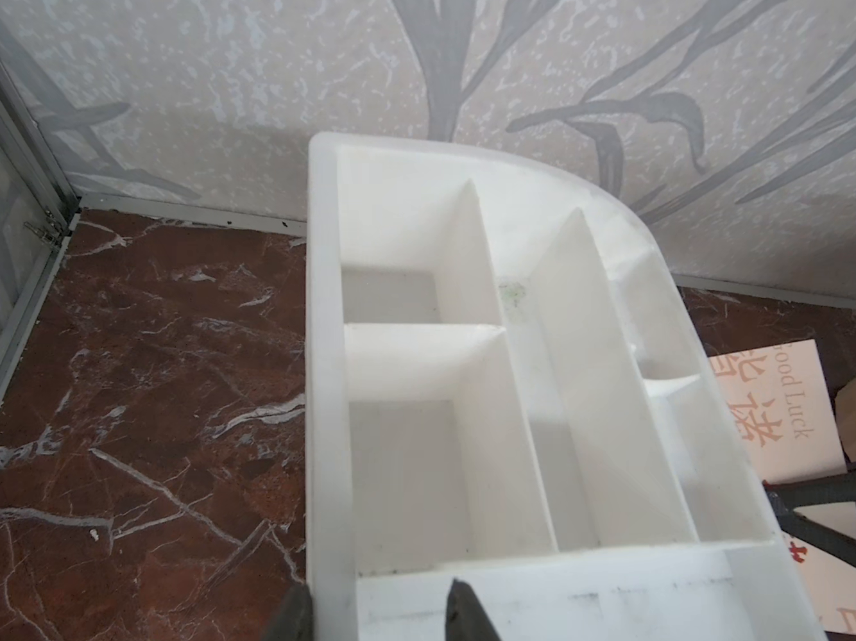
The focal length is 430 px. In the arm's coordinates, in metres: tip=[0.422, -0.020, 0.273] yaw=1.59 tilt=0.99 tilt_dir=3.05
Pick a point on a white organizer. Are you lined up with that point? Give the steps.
White organizer: pixel (479, 244)
Where the gripper would land, going straight down: (323, 615)
Offset right in the image ≈ 0.041 m
Offset up in the image ≈ 0.117 m
Image right, in the arm's axes = (cos(yaw), sin(yaw)) = (cos(1.59), sin(1.59)) = (-0.019, 1.000)
Image up, in the arm's axes = (-sin(yaw), cos(yaw)) = (-1.000, -0.019)
Move = offset right × image right + offset up × image up = 0.041 × (-0.019, 1.000) + 0.117 × (-1.000, -0.019) = (-0.118, 0.039) m
Goal = tip + move = (0.422, -0.020) + (-0.118, 0.039) = (0.304, 0.019) m
Length of the move = √((-0.118)² + 0.039²) = 0.124 m
Lined up (within 0.02 m)? 0.124 ≥ 0.02, so no
